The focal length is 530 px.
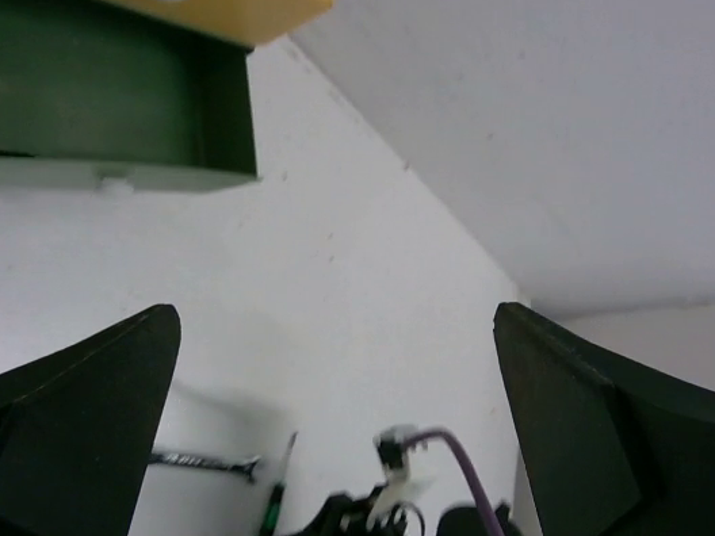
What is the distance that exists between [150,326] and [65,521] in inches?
1.89

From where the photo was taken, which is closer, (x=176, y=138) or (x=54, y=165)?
(x=54, y=165)

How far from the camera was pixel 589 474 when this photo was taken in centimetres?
9.2

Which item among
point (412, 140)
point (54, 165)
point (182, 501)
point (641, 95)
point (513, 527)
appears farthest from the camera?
point (412, 140)

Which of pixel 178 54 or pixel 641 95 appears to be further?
pixel 641 95

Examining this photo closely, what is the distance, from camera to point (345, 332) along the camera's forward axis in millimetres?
615

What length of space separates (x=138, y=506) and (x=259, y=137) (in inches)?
14.01

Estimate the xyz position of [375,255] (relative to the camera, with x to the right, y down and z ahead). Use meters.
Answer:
(0.023, -0.017, 0.677)

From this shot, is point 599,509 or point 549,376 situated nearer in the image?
point 599,509

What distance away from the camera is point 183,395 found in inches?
17.55

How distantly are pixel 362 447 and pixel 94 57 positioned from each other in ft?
1.550

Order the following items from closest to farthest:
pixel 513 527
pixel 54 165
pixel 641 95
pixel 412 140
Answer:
pixel 54 165 < pixel 513 527 < pixel 641 95 < pixel 412 140

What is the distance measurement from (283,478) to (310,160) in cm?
34.0

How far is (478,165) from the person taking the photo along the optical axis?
0.729m

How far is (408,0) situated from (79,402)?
0.535m

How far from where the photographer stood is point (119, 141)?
1.140 ft

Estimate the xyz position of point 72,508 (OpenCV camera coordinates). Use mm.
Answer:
(-51, 43, 95)

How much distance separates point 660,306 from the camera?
0.937 metres

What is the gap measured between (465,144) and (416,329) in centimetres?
25.7

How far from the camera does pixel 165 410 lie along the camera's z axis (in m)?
0.431

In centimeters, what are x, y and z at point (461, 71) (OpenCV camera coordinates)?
(11.8, -22.4, 59.5)

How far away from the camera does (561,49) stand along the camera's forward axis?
1.776ft

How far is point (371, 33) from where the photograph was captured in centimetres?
57.3
